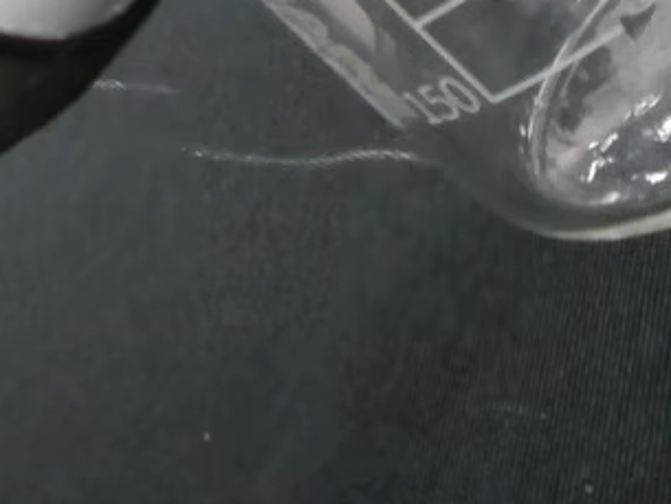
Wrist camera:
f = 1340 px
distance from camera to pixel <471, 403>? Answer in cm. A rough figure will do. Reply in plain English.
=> It's 16 centimetres away.
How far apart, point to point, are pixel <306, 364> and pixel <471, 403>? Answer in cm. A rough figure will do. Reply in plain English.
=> The distance is about 3 centimetres.
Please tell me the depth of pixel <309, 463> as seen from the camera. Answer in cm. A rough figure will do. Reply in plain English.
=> About 17 centimetres.
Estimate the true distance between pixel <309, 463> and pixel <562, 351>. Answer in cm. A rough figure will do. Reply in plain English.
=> 4 centimetres
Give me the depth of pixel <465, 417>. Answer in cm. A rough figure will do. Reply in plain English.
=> 16 centimetres or so.
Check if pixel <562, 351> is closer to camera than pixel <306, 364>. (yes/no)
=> Yes.
